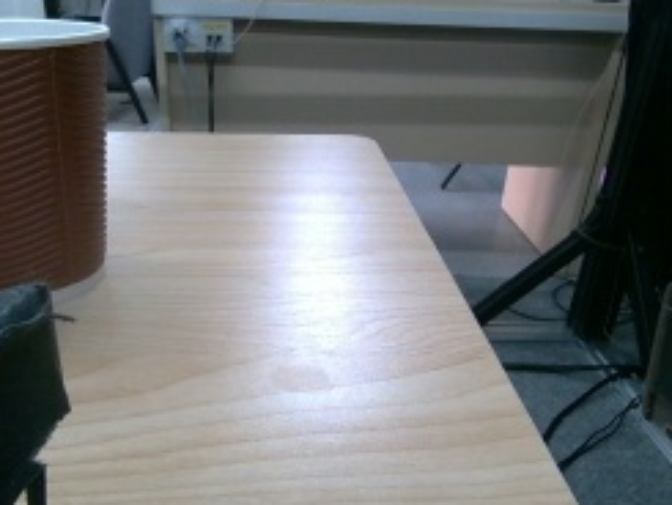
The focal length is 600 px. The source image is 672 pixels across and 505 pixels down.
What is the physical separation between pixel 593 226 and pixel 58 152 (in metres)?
1.289

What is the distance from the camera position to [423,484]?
0.176 meters

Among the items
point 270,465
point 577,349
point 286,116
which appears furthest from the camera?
point 286,116

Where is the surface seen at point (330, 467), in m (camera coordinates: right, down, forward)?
(-0.002, 0.066, 0.179)

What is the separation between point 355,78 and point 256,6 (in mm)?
297

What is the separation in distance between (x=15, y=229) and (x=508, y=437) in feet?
0.655

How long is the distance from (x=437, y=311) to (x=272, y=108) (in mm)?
1360

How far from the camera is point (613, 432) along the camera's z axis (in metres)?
1.171

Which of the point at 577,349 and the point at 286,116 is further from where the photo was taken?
the point at 286,116

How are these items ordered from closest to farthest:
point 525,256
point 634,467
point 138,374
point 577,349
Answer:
point 138,374, point 634,467, point 577,349, point 525,256

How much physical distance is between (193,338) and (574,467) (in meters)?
1.039

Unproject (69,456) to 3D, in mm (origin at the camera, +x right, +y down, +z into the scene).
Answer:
(-81, 62, 175)

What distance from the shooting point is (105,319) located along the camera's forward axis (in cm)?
24.5

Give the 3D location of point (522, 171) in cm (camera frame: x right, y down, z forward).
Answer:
(62.4, -27.1, 205.2)

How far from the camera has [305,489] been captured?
0.170 metres

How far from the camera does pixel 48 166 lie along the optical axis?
8.83 inches

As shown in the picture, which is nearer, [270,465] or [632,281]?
[270,465]

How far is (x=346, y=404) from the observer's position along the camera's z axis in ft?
0.676

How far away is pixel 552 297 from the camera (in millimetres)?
1614

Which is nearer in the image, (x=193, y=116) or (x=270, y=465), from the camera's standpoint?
(x=270, y=465)

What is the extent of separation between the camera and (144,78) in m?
3.359

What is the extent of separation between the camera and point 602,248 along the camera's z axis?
1317 millimetres

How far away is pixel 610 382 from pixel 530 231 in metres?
0.744
